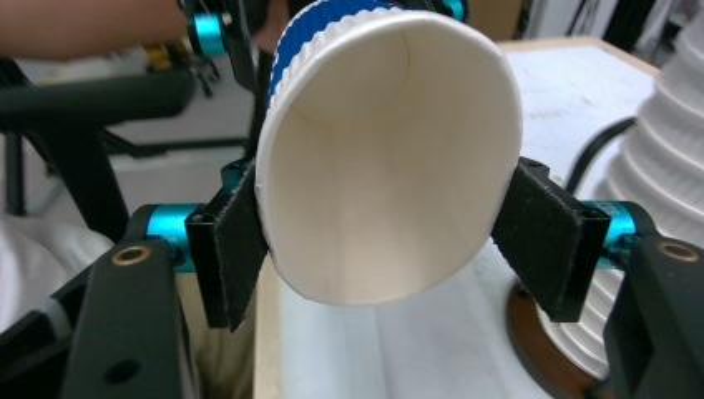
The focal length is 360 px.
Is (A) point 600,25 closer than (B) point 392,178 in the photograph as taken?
No

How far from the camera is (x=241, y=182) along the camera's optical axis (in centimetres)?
8.4

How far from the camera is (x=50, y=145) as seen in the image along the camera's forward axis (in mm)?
390

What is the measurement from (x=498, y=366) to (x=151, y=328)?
21.2 centimetres

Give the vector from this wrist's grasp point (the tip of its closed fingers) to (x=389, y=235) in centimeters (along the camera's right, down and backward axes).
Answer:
(0.4, 0.5, -0.7)

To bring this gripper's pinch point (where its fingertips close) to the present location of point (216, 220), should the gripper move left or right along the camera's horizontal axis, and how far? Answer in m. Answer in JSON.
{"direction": "left", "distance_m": 0.035}

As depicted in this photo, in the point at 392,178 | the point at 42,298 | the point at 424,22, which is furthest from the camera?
the point at 42,298

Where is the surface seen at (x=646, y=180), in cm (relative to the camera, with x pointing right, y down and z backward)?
(11.1, -0.7, -13.4)

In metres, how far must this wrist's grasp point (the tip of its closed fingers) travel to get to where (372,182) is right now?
0.025

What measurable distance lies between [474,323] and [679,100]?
0.530 ft

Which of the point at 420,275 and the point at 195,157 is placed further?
the point at 195,157

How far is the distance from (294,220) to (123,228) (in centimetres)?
47.5

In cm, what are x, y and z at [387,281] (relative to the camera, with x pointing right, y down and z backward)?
(1.1, 2.5, -10.9)

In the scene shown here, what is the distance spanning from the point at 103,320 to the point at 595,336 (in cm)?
20.8

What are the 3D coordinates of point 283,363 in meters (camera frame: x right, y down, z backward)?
(-0.041, 0.099, -0.217)

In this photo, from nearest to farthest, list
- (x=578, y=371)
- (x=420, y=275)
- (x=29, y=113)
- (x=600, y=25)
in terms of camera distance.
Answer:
(x=420, y=275) < (x=578, y=371) < (x=29, y=113) < (x=600, y=25)

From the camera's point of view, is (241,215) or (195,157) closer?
(241,215)

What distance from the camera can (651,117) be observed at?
134 mm

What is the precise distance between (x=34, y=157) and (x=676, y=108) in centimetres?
195.6

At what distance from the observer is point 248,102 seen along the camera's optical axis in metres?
1.827

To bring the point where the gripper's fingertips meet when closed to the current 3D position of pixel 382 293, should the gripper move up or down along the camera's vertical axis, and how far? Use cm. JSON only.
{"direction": "down", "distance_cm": 2.2}

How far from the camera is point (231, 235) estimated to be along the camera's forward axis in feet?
0.250

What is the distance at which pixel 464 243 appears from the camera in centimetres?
10.6

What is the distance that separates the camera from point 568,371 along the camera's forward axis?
19.6cm

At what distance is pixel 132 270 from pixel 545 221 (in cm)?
8.3

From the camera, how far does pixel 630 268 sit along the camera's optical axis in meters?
0.066

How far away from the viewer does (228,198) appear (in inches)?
3.06
